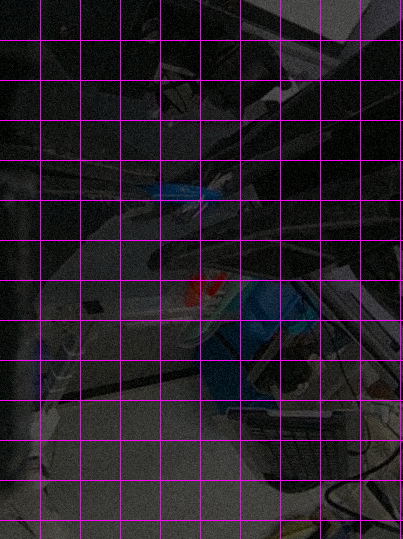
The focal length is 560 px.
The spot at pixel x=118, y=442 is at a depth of 2.7 meters.
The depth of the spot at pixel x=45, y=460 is 1.0 meters.
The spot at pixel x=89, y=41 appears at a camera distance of 0.6 meters.
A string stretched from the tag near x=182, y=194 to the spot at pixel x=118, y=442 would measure 2.7 meters.
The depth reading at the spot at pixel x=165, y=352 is 3.0 meters.
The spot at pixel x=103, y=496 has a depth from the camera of 2.5 meters.
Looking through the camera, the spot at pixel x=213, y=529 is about 2.6 meters away.
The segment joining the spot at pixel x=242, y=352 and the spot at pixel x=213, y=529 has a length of 1.0 meters.
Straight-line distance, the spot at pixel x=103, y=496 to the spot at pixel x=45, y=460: 1.6 meters.
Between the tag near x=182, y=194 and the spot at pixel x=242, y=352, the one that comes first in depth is the tag near x=182, y=194.
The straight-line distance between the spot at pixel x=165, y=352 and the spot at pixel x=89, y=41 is 2.5 meters.
